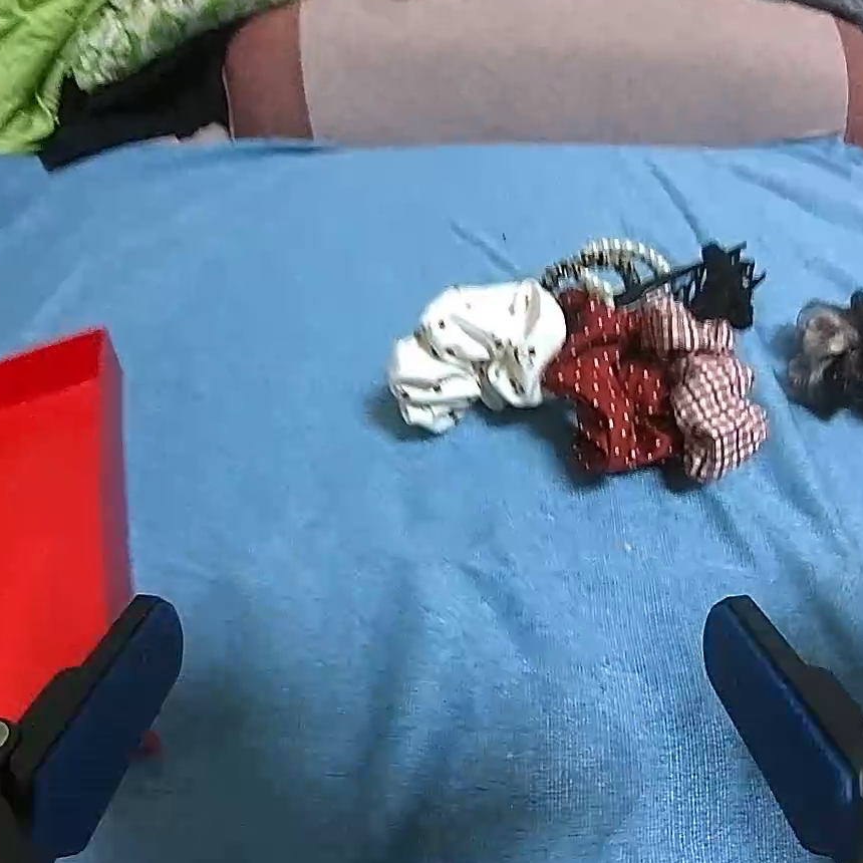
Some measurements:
Would a robot that picked up the red checked scrunchie seen at column 716, row 399 and carried it to the pink bolster seen at column 550, row 70 need to move it farther from the camera or closer to the camera? Return JSON.
=> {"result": "farther"}
The dark red dotted scrunchie seen at column 609, row 383 stays put; if you carried the white scrunchie seen at column 475, row 354 there, would you move it right or left across the image? Return JSON.
=> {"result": "right"}
Determine if the red checked scrunchie seen at column 716, row 399 sits right or left of the blue cloth seen at column 450, row 552 in the picture. Return JSON.
=> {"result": "right"}
would the pink bolster seen at column 550, row 70 travel farther from the camera or closer to it on its way to the white scrunchie seen at column 475, row 354? Return JSON.
=> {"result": "closer"}
Assuming the pink bolster seen at column 550, row 70 stays put, should the red checked scrunchie seen at column 716, row 399 be carried down or up in the picture to reach it? Return JSON.
=> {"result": "up"}
Would the white scrunchie seen at column 475, row 354 be too wide to fit between fingers spread 20 cm apart? Return JSON.
=> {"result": false}
